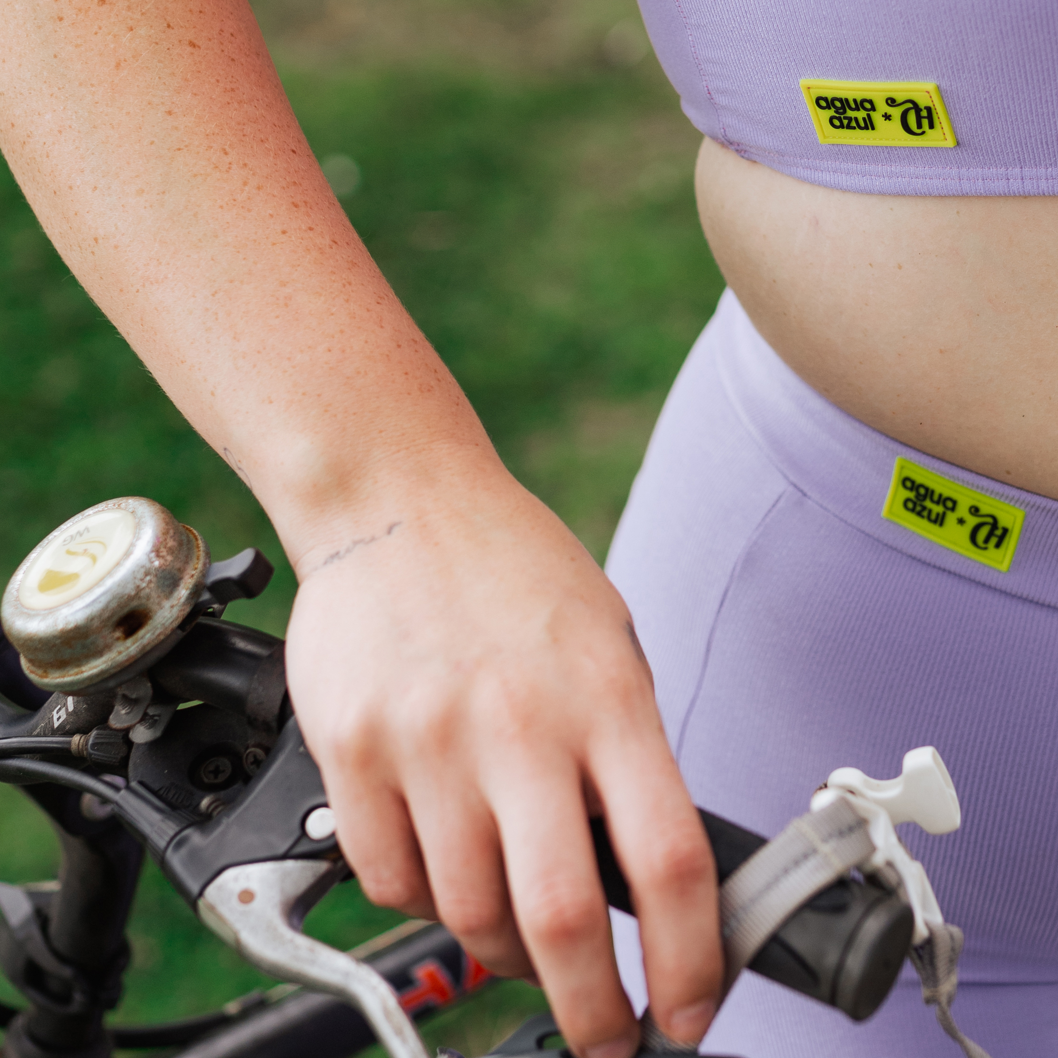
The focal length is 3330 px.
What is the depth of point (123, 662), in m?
0.957
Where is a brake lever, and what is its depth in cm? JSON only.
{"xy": [274, 906], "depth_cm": 90.6}
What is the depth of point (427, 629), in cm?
88.4
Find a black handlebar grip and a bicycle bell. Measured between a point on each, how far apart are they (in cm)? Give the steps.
Black handlebar grip: pixel (813, 935), depth: about 87.2 cm
Bicycle bell: pixel (103, 593), depth: about 95.3 cm
Offset across the image: about 21.8 cm
Depth offset = 95.3 - 87.2 = 8.1 cm
Distance = sqrt(offset across the image^2 + depth offset^2) = sqrt(21.8^2 + 8.1^2) = 23.3 cm
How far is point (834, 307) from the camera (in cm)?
109.2
